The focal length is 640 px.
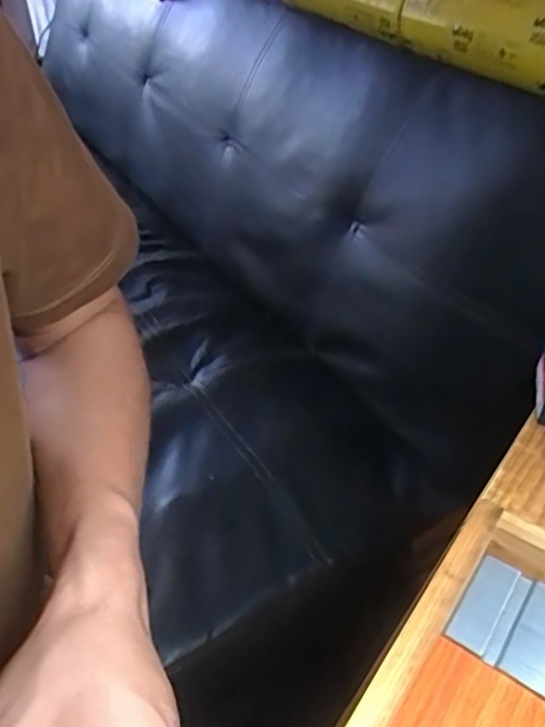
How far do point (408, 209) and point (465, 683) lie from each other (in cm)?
69.3

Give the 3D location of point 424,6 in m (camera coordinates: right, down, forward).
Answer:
(0.204, -0.475, 0.875)

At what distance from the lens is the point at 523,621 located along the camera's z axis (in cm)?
29.3

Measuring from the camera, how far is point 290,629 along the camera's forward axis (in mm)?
705

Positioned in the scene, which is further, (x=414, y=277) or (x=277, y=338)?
(x=277, y=338)

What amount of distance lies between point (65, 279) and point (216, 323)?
0.928m

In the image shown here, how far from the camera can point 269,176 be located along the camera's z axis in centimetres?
112.0

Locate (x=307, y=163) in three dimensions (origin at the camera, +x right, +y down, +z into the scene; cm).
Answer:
(5.7, -31.8, 104.3)

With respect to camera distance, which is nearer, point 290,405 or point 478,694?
point 478,694

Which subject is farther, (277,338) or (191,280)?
(191,280)

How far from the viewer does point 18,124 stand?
28.6cm

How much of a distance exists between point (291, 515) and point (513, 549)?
19.18 inches

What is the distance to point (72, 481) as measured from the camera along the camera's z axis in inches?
12.53

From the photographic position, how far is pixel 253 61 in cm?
116.1

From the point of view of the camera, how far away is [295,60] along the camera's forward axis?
3.517 ft

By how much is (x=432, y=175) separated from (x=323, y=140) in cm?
23.1

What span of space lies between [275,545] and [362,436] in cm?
23.1

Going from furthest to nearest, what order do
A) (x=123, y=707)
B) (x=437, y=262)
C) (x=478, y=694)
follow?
(x=437, y=262), (x=478, y=694), (x=123, y=707)

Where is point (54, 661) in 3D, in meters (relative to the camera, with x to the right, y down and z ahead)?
(-0.080, 0.110, 0.232)

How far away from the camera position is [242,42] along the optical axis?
3.908 ft

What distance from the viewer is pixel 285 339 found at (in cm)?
114.5

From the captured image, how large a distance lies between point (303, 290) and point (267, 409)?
0.861 feet

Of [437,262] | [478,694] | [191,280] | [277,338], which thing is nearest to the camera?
[478,694]
